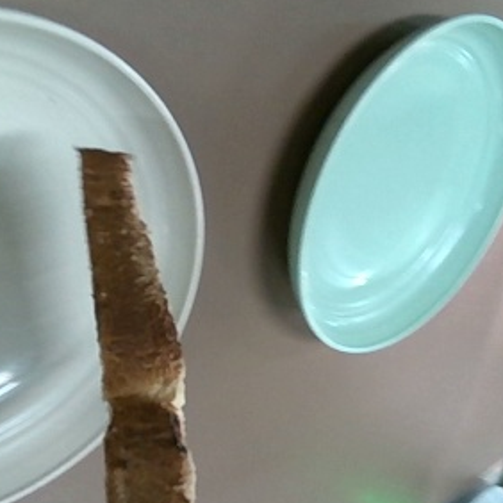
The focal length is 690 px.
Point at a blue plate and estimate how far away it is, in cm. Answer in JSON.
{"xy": [412, 172], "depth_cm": 41.9}
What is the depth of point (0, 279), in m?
0.270
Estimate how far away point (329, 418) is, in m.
0.505
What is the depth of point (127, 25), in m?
0.260
